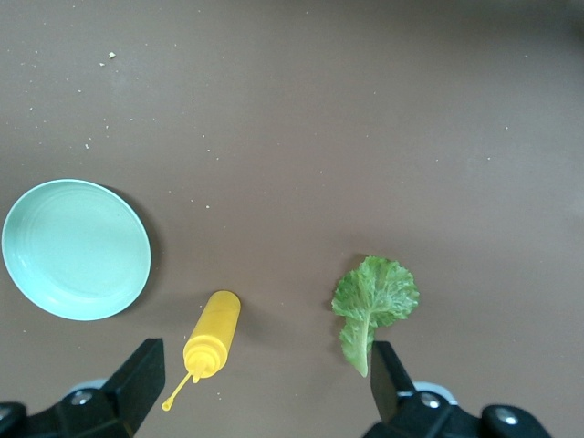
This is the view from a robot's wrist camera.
Q1. Is it more than 0.8 m in a straight line from the gripper's fingertips to the lettuce leaf located at (378, 294)?
A) Yes
B) No
A1. B)

Q2. To get to the lettuce leaf located at (378, 294), must the mint-green plate located at (76, 246) move right or left in the picture?
A) right
B) left
A2. A)

Q3. From the camera's view, to reach the mint-green plate located at (76, 246), which way must the yellow squeeze bottle located at (205, 351) travel horizontally?
A) right
B) left
A3. B)

Q4. To reach the yellow squeeze bottle located at (205, 351) in this image, which way should the mint-green plate located at (76, 246) go vertically?
A) up
B) down
A4. B)

